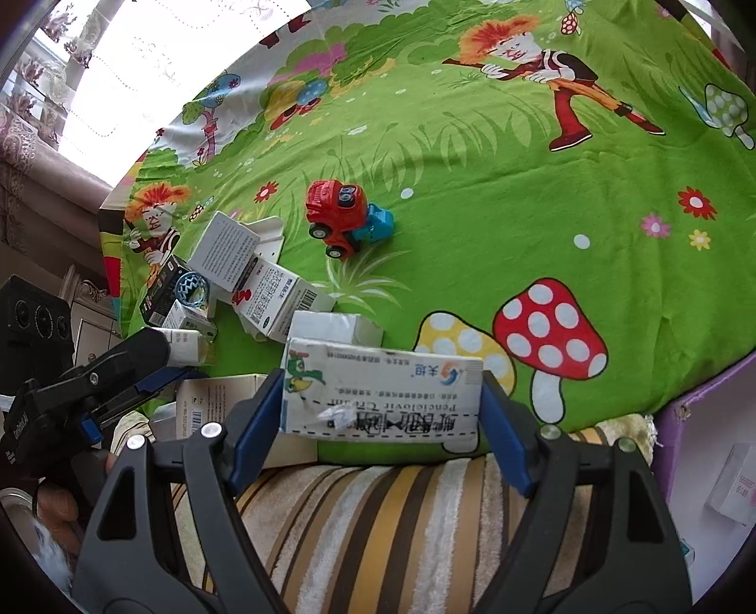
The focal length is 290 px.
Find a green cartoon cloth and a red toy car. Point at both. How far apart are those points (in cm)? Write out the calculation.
Green cartoon cloth: at (560, 160), depth ≈ 15.4 cm
Red toy car: at (337, 208), depth ≈ 16.2 cm
Difference across the image ≈ 15.1 cm
Depth difference = 16.2 − 15.4 = 0.8 cm
Distance = √(difference across the image² + depth difference²) = √(15.1² + 0.8²) = 15.1 cm
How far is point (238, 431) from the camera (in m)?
0.070
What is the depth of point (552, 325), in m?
0.128
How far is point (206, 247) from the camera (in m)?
0.156
